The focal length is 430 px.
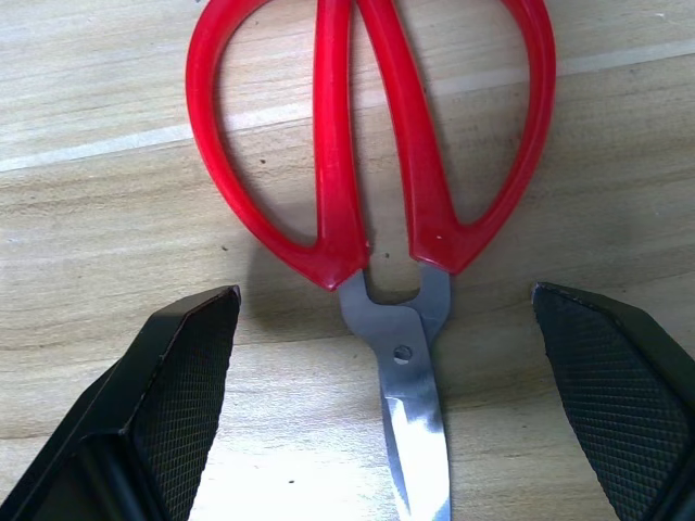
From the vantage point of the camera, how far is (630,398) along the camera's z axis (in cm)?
6.7

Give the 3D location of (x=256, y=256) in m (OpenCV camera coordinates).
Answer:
(-0.024, -0.001, 0.114)

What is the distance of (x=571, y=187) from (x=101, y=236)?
12.8cm

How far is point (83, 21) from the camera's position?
126mm

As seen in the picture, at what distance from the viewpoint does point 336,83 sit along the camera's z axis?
0.357 ft

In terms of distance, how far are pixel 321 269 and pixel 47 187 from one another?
8.6 centimetres

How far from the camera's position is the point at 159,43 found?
0.401ft

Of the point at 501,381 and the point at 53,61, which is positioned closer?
the point at 501,381

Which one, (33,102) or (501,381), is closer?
(501,381)

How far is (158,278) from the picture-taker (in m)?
0.117

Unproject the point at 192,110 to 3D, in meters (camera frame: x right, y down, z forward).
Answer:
(-0.040, -0.040, 0.112)

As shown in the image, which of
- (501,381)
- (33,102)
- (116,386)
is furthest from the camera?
(33,102)

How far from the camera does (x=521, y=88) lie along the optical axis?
4.33 inches

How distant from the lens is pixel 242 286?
0.114 metres

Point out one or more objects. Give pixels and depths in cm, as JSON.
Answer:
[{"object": "red-handled scissors", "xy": [340, 195], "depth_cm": 10.8}]

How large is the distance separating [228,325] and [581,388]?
0.073m

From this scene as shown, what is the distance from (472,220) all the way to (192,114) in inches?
3.09

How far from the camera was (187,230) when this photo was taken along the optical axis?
0.117 metres
